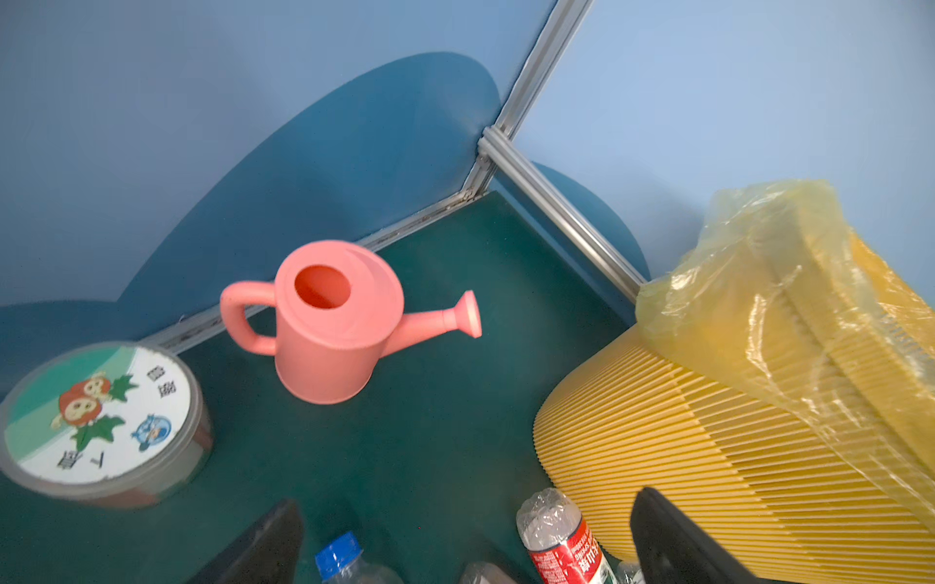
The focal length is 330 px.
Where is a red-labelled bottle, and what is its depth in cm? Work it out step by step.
Position in the image: (559, 540)
Opposite edges: (533, 561), (590, 530)
Apparent size = sqrt((590 - 533)^2 + (561 - 530)^2) = 65 px
Actual size: about 5.8 cm
Depth = focal length * actual size / apparent size = 330 * 5.8 / 65 = 29.4 cm
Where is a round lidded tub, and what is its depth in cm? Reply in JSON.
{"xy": [101, 420], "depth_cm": 17.9}
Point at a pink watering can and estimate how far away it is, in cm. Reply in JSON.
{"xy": [329, 324], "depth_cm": 23.0}
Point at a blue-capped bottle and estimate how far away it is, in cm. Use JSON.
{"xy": [339, 558], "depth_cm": 23.5}
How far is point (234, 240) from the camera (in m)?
0.310
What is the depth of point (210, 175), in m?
0.254
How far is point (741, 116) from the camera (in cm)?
39.0
